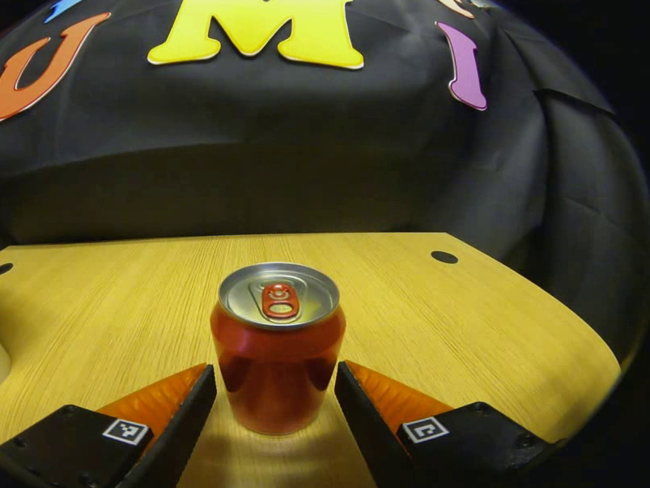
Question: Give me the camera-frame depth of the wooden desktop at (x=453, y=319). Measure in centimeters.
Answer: 26.8 cm

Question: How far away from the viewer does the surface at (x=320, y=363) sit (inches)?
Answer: 4.2 in

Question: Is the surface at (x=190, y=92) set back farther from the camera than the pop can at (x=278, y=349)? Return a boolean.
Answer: true

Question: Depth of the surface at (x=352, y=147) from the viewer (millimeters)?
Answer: 414 mm

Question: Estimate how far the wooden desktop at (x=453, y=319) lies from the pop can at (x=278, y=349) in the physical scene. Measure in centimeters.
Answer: 25.0 cm

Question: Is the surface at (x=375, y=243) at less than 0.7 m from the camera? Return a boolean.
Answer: true

